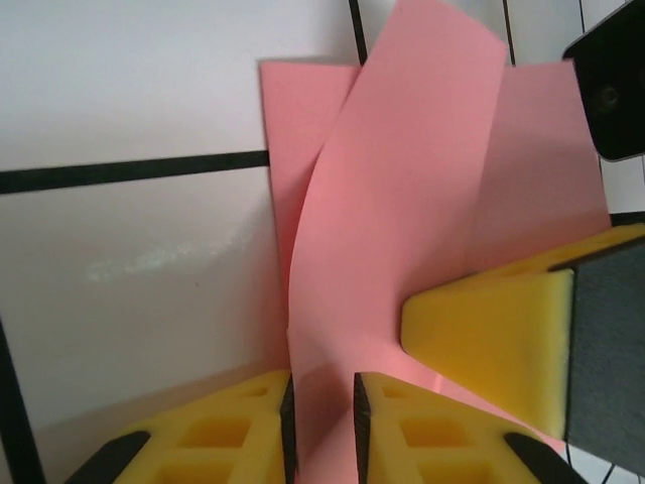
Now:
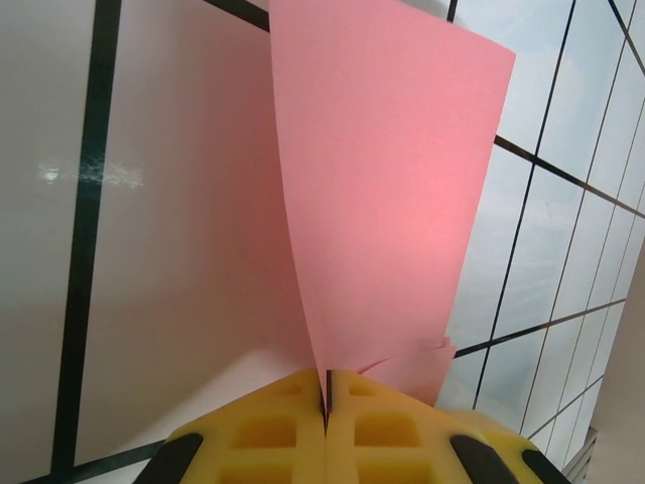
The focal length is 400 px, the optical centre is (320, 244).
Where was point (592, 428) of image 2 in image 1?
out of view
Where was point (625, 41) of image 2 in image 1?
out of view
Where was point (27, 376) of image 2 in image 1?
out of view
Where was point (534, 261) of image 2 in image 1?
hidden
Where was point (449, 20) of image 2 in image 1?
[366, 55]
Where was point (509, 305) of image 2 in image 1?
hidden
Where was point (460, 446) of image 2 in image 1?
on the gripper
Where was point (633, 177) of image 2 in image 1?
out of view
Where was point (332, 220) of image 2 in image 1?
[314, 318]
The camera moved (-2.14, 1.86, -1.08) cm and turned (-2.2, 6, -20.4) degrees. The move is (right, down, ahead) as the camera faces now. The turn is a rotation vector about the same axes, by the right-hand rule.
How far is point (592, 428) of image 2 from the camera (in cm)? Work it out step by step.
In image 1: out of view, so can't triangulate
Depth ≈ 57.2 cm
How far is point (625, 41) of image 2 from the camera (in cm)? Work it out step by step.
In image 1: out of view, so can't triangulate
Depth ≈ 26.0 cm
